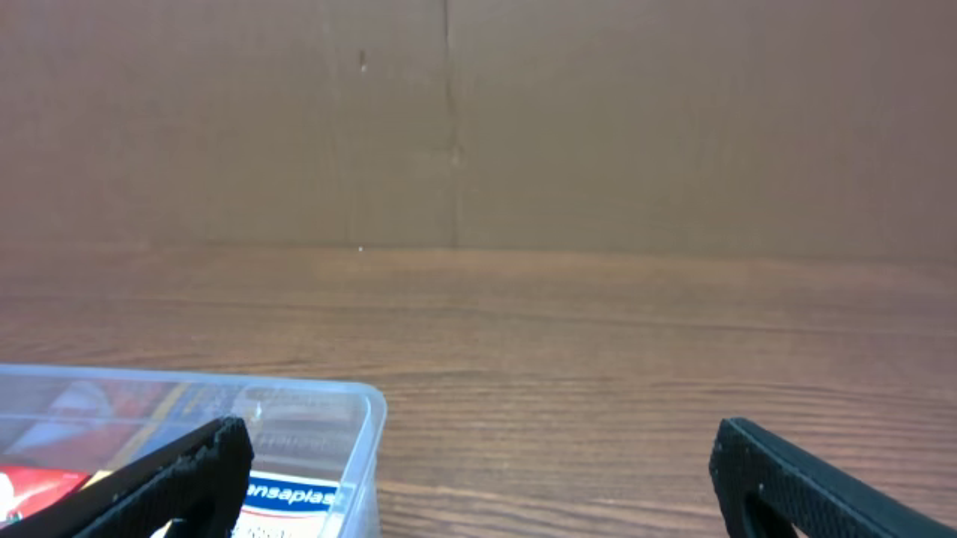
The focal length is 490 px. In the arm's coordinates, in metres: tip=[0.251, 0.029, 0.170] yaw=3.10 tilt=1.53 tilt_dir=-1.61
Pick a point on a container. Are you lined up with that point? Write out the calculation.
Container: at (87, 417)
Going straight down, the gripper lands: below the image
Error right in the image ≈ -0.222 m
Error up in the image ≈ 0.132 m
Image right, in the arm's axes = (cos(yaw), sin(yaw)) = (cos(3.10), sin(3.10)) = (-0.999, 0.042)
Image up, in the arm's axes = (-sin(yaw), cos(yaw)) = (-0.042, -0.999)
Move = error right × image right + error up × image up = -0.222 × (-0.999, 0.042) + 0.132 × (-0.042, -0.999) = (0.216, -0.141) m
Target = tip + move = (0.251, 0.029) + (0.216, -0.141) = (0.467, -0.112) m
Length of the move = √(0.216² + (-0.141)²) = 0.258 m
Lined up (within 0.02 m)? 0.258 ≥ 0.02, so no
